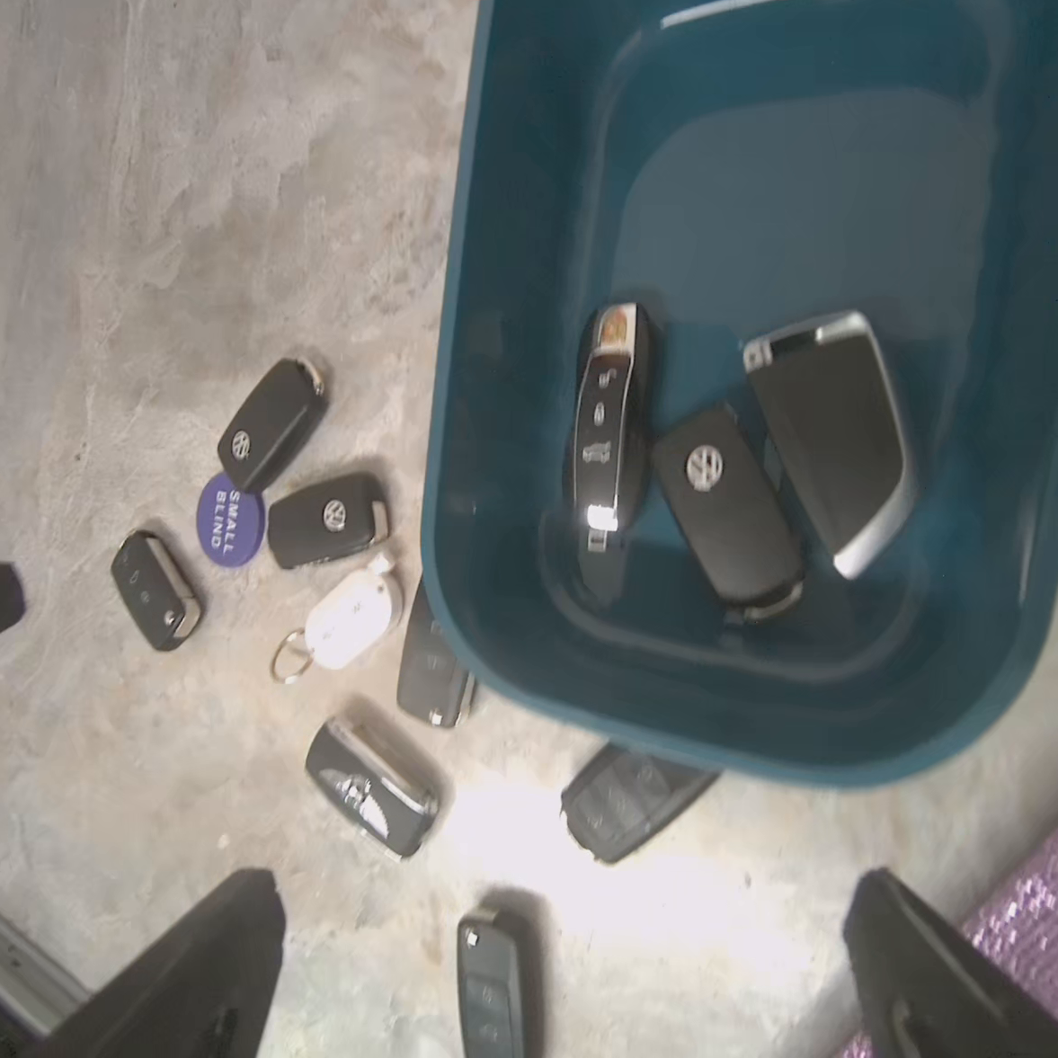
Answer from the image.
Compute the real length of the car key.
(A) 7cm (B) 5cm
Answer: (A) 7cm
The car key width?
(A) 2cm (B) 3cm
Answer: (B) 3cm
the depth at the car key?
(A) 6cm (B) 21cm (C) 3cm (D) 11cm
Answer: (B) 21cm
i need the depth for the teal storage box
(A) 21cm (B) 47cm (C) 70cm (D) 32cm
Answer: (A) 21cm
